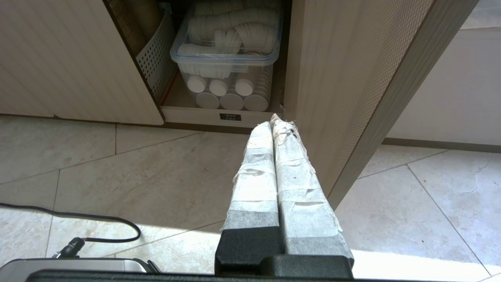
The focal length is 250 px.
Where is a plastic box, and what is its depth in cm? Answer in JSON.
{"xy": [225, 48], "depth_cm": 74.2}
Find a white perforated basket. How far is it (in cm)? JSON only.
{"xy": [157, 65], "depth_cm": 85.0}
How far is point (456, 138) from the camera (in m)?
0.787
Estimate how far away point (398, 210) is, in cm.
73.7
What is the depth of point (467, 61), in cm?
56.3
